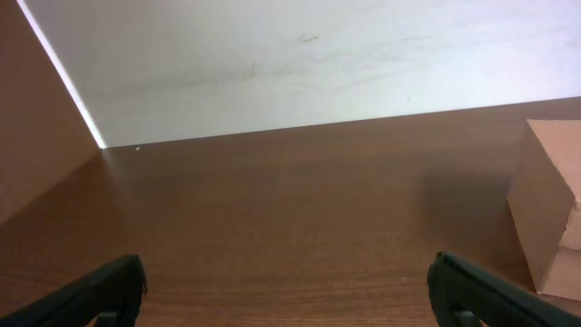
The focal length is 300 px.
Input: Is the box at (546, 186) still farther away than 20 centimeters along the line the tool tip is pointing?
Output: no
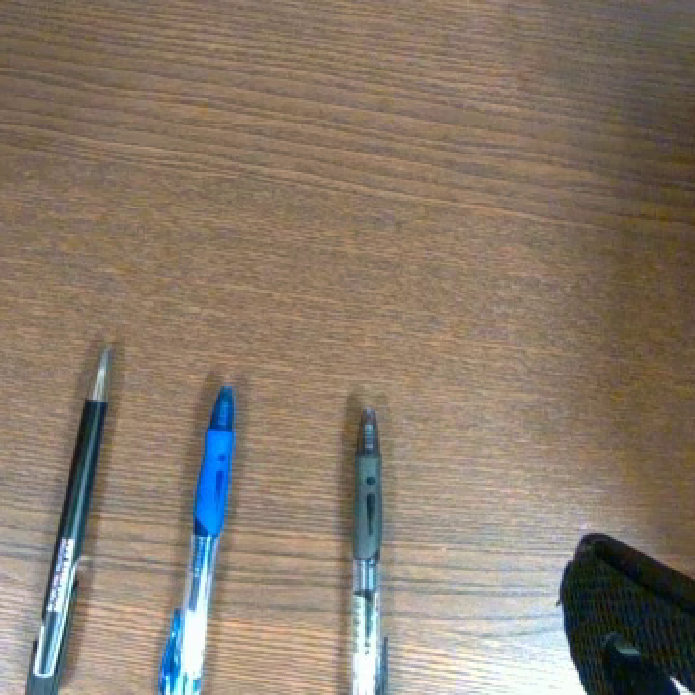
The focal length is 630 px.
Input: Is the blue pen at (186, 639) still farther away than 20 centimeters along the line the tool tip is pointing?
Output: no
